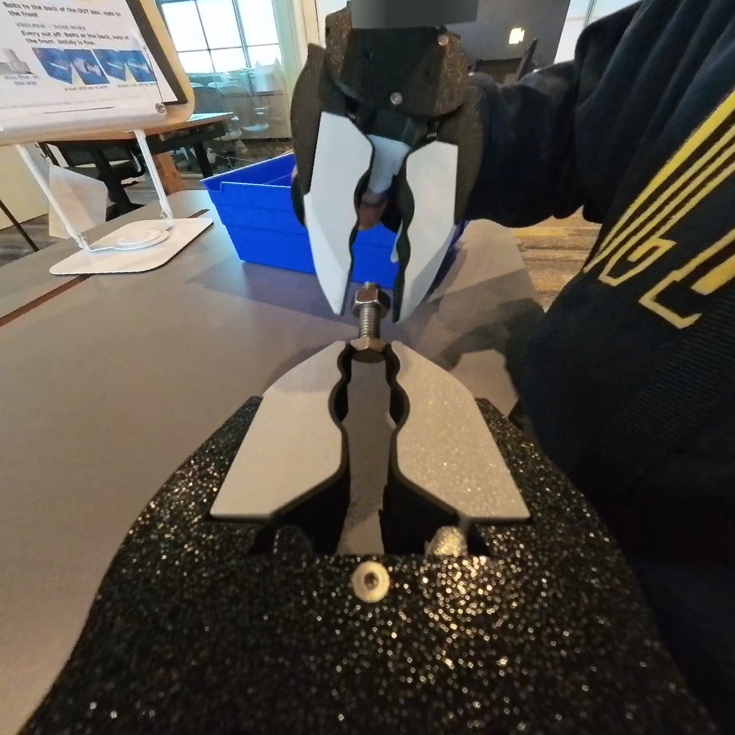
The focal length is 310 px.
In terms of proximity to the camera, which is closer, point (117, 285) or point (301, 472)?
point (301, 472)

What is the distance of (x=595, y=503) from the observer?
0.115 meters

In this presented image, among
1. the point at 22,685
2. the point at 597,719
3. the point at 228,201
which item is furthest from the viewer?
the point at 228,201

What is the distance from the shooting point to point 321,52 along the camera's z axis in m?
0.146

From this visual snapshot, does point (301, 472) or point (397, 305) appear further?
point (397, 305)

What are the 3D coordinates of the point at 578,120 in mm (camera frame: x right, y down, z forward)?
(165, -192, 240)

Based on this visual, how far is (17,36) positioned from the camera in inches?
13.67

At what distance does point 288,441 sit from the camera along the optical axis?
8.0 centimetres

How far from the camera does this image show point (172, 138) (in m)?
2.135

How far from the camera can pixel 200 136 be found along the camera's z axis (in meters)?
2.365

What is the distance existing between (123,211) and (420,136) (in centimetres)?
281.8

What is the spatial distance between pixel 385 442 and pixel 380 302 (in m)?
0.110

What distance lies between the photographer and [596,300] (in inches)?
5.62

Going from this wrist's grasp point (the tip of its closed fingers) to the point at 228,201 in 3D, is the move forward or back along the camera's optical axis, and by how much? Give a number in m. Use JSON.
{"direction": "forward", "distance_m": 0.230}

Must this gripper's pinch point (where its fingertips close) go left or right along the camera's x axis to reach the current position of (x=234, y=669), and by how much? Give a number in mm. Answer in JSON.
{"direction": "left", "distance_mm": 18}

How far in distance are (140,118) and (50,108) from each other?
9.4 centimetres

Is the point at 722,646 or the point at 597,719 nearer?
the point at 597,719

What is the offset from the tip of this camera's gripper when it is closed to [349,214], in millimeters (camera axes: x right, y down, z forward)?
(-8, -62, 0)

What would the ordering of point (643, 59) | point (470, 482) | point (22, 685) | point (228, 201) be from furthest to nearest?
point (228, 201) → point (643, 59) → point (22, 685) → point (470, 482)

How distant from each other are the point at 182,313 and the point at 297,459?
0.344m

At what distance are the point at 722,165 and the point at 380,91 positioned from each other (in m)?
0.136

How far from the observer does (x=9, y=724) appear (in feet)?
0.401

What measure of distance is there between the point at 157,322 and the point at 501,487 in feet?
1.236

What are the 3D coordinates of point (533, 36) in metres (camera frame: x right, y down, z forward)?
(1.920, -3.843, 3.577)

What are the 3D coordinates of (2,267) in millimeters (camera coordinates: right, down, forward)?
(-548, -150, 463)

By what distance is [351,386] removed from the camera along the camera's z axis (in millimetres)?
253

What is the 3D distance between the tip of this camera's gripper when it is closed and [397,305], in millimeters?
28
